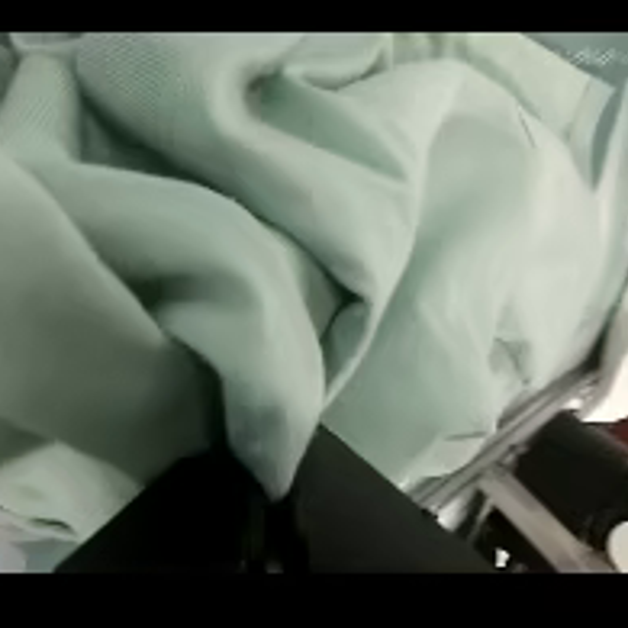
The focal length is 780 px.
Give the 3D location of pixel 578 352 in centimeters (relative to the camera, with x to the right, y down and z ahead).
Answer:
(23.9, 3.5, 70.9)

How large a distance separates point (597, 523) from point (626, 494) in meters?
0.033

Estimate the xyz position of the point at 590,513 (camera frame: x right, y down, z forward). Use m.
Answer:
(0.223, 0.161, 0.631)

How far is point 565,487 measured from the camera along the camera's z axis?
0.644m

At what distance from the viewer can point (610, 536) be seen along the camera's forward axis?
62.2cm

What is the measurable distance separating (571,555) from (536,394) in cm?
13.4

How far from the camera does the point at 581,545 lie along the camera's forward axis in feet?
2.077

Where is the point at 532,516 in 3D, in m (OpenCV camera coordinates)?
(0.180, 0.167, 0.641)

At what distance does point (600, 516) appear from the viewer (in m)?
0.628

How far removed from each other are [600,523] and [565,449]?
0.065 meters

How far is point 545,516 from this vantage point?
643 mm

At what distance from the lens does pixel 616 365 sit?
2.462 feet

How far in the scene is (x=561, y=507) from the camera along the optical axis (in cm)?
64.2

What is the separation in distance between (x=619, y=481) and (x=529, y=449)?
0.073 metres

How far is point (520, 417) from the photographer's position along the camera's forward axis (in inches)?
25.61

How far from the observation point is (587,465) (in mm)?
646
